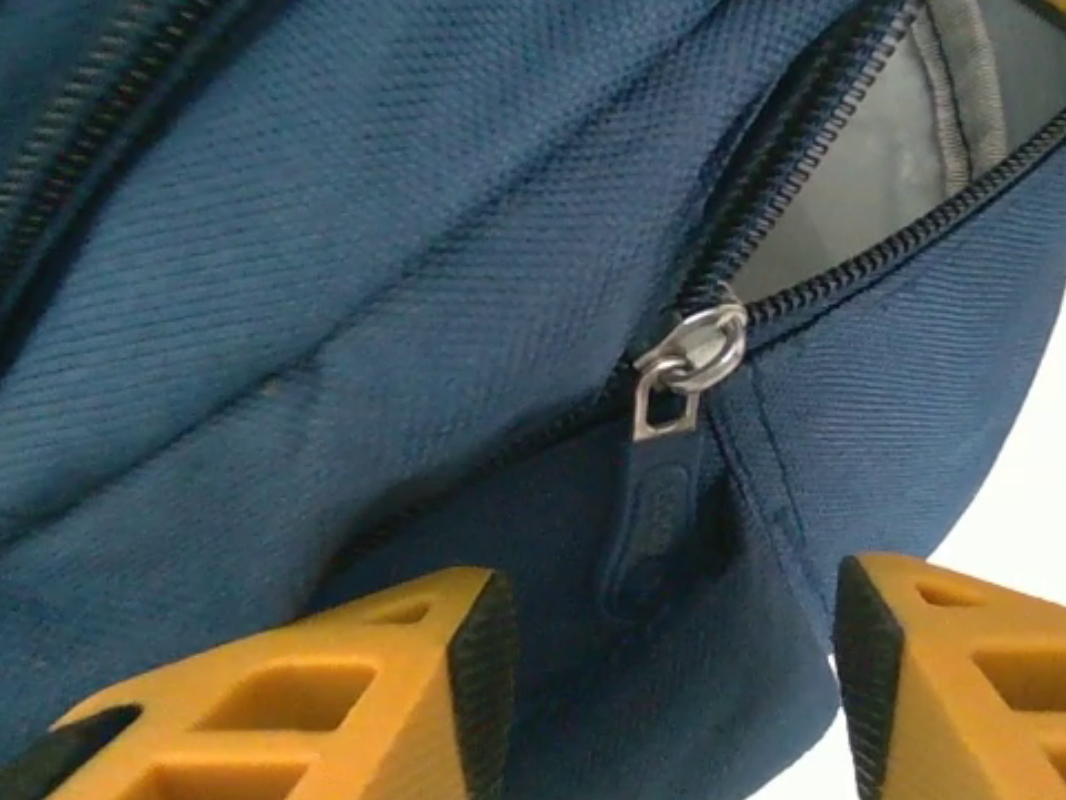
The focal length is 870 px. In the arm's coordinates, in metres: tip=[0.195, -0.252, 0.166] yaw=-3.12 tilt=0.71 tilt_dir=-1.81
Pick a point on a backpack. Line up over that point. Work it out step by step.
Backpack: at (527, 167)
Spot straight below the gripper: (658, 598)
Error right in the picture ≈ -0.018 m
Error up in the picture ≈ 0.039 m
Picture right, in the arm's axes = (cos(yaw), sin(yaw)) = (cos(-3.12), sin(-3.12)) = (-1.000, -0.022)
Picture up, in the arm's axes = (-sin(yaw), cos(yaw)) = (0.022, -1.000)
Move = error right × picture right + error up × picture up = -0.018 × (-1.000, -0.022) + 0.039 × (0.022, -1.000) = (0.019, -0.039) m
Target = tip + move = (0.195, -0.252) + (0.019, -0.039) = (0.214, -0.291) m
Length of the move = √(0.019² + (-0.039)²) = 0.043 m
Already lined up (within 0.02 m)? 0.043 ≥ 0.02, so no
